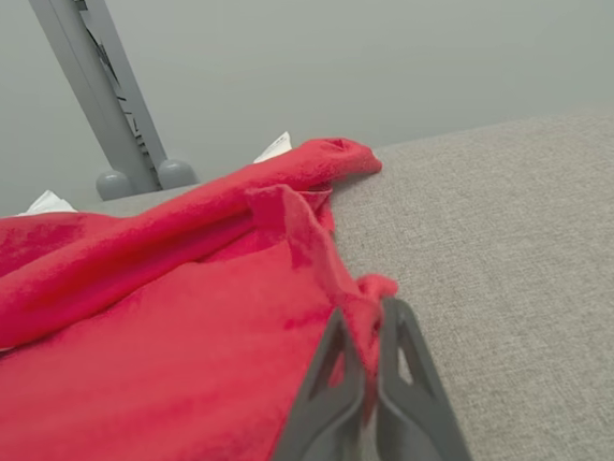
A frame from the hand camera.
| range to the point at column 130, row 380 | 15.8cm |
| the point at column 198, row 174 vs the point at column 195, row 443 nearer camera | The point at column 195, row 443 |
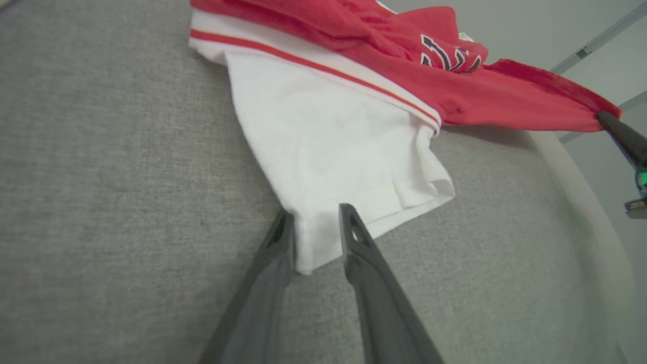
| range to the point at column 79, row 78 | 8.5cm |
| the point at column 85, row 316 vs the point at column 529, row 192 nearer camera | The point at column 85, row 316 |
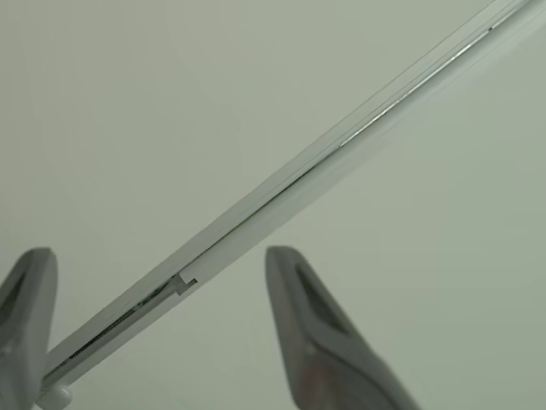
| range to the point at column 485, row 170 | 86.3cm |
| the point at column 408, row 2 vs the point at column 409, row 315 nearer camera | The point at column 408, row 2 |
